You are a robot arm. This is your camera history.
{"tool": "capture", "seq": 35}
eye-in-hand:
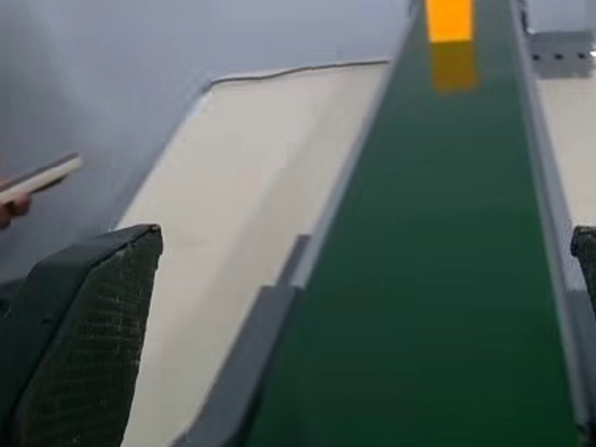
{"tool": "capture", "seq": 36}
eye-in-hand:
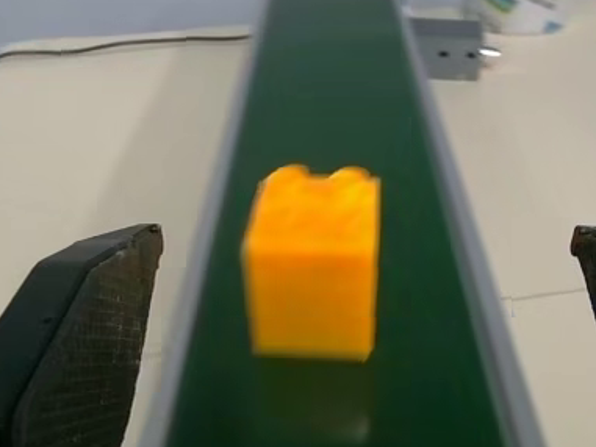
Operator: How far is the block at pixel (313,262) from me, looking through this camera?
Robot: 14.7 centimeters
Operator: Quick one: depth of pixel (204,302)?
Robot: 18.3 centimeters
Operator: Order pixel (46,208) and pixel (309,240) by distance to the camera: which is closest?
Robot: pixel (309,240)
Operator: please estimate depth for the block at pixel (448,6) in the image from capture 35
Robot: 45.4 centimeters
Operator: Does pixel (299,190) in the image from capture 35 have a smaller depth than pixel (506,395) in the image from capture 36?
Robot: no
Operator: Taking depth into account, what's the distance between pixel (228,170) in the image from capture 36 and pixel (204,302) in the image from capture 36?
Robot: 7.2 centimeters
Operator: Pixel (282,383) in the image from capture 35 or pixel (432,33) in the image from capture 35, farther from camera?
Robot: pixel (432,33) in the image from capture 35
